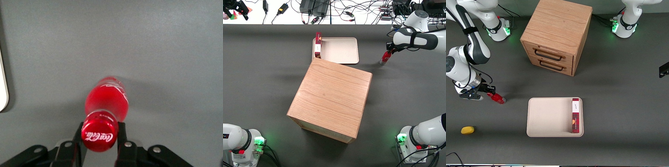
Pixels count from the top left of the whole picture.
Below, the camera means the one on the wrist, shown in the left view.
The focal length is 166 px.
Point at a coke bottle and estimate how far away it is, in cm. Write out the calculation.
Pixel: (105, 100)
Endpoints: (85, 106), (122, 121)
Size in the image = sqrt((122 - 85)^2 + (121 - 106)^2) = 40 px
Actual size: about 4.2 cm
Distance from the camera = focal length * actual size / size in the image = 166 * 4.2 / 40 = 17.4 cm
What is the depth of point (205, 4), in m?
0.27
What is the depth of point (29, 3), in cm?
29.0
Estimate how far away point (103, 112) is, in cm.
12.9
